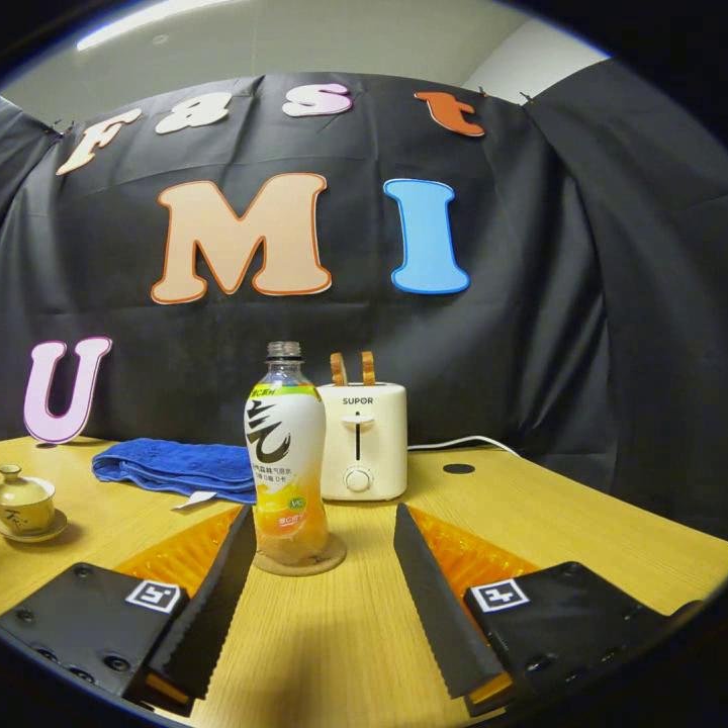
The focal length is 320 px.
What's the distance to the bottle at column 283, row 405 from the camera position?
The depth is 228 millimetres.
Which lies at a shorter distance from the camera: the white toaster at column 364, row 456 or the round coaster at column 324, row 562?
the round coaster
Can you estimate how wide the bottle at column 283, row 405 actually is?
That'd be about 56 millimetres.
